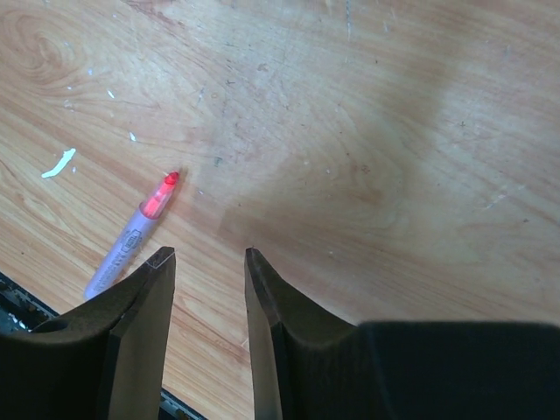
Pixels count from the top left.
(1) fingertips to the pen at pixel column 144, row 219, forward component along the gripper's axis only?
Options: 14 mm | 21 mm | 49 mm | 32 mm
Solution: 32 mm
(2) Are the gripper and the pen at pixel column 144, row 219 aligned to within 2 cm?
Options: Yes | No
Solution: No
